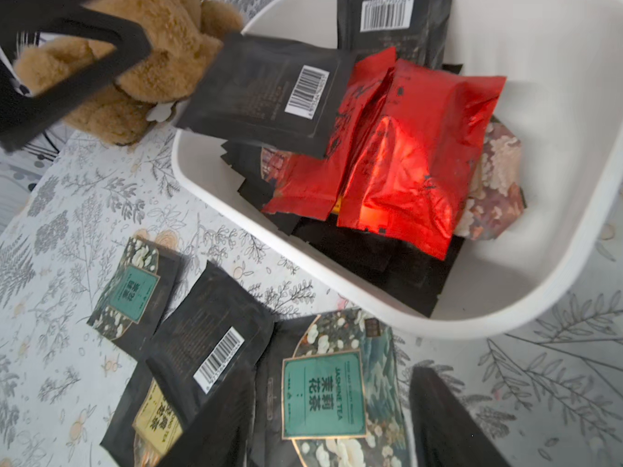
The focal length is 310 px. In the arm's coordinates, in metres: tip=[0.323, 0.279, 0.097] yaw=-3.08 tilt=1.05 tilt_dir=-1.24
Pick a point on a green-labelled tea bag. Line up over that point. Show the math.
Green-labelled tea bag: pixel (324, 390)
Where the gripper would land: (397, 391)
Error right in the picture ≈ -0.038 m
Error up in the picture ≈ 0.000 m
Picture right, in the arm's axes = (cos(yaw), sin(yaw)) = (cos(-3.08), sin(-3.08)) = (-0.998, -0.062)
Picture up, in the arm's axes = (-sin(yaw), cos(yaw)) = (0.062, -0.998)
Move = error right × picture right + error up × picture up = -0.038 × (-0.998, -0.062) + 0.000 × (0.062, -0.998) = (0.038, 0.002) m
New position = tip + move = (0.323, 0.279) + (0.038, 0.002) = (0.361, 0.281) m
Distance to move = √(0.038² + 0.002²) = 0.038 m
Lined up already (within 0.02 m)? 0.038 ≥ 0.02, so no
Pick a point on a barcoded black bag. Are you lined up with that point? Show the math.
Barcoded black bag: pixel (203, 318)
Where the gripper would land: (397, 391)
Error right in the picture ≈ -0.132 m
Error up in the picture ≈ 0.042 m
Picture right, in the arm's axes = (cos(yaw), sin(yaw)) = (cos(-3.08), sin(-3.08)) = (-0.998, -0.062)
Picture up, in the arm's axes = (-sin(yaw), cos(yaw)) = (0.062, -0.998)
Move = error right × picture right + error up × picture up = -0.132 × (-0.998, -0.062) + 0.042 × (0.062, -0.998) = (0.134, -0.034) m
New position = tip + move = (0.323, 0.279) + (0.134, -0.034) = (0.457, 0.245) m
Distance to move = √(0.134² + (-0.034)²) = 0.138 m
Lined up (within 0.02 m)? 0.138 ≥ 0.02, so no
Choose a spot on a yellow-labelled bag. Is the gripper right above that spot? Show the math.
Yellow-labelled bag: pixel (156, 414)
Where the gripper would land: (397, 391)
Error right in the picture ≈ -0.160 m
Error up in the picture ≈ -0.012 m
Picture right, in the arm's axes = (cos(yaw), sin(yaw)) = (cos(-3.08), sin(-3.08)) = (-0.998, -0.062)
Picture up, in the arm's axes = (-sin(yaw), cos(yaw)) = (0.062, -0.998)
Move = error right × picture right + error up × picture up = -0.160 × (-0.998, -0.062) + (-0.012) × (0.062, -0.998) = (0.159, 0.022) m
New position = tip + move = (0.323, 0.279) + (0.159, 0.022) = (0.482, 0.301) m
Distance to move = √(0.159² + 0.022²) = 0.161 m
Lined up (within 0.02 m)? 0.161 ≥ 0.02, so no
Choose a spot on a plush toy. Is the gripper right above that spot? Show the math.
Plush toy: pixel (179, 11)
Where the gripper would land: (397, 391)
Error right in the picture ≈ -0.152 m
Error up in the picture ≈ 0.282 m
Picture right, in the arm's axes = (cos(yaw), sin(yaw)) = (cos(-3.08), sin(-3.08)) = (-0.998, -0.062)
Picture up, in the arm's axes = (-sin(yaw), cos(yaw)) = (0.062, -0.998)
Move = error right × picture right + error up × picture up = -0.152 × (-0.998, -0.062) + 0.282 × (0.062, -0.998) = (0.169, -0.272) m
New position = tip + move = (0.323, 0.279) + (0.169, -0.272) = (0.492, 0.007) m
Distance to move = √(0.169² + (-0.272)²) = 0.320 m
Lined up (within 0.02 m)? 0.320 ≥ 0.02, so no
